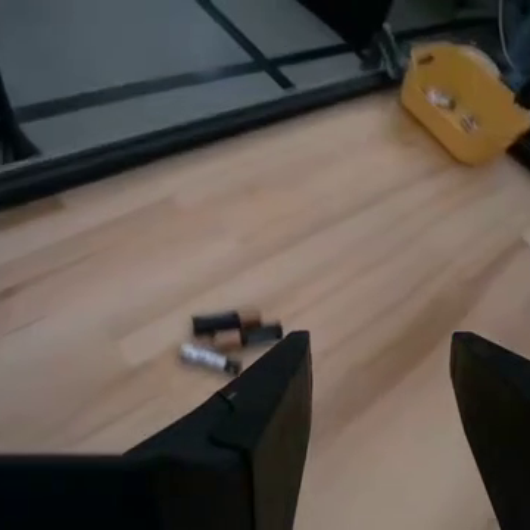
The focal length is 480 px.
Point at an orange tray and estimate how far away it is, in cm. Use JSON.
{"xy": [461, 102], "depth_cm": 61.9}
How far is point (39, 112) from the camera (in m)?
1.467
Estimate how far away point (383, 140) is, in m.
0.538
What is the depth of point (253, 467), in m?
0.059
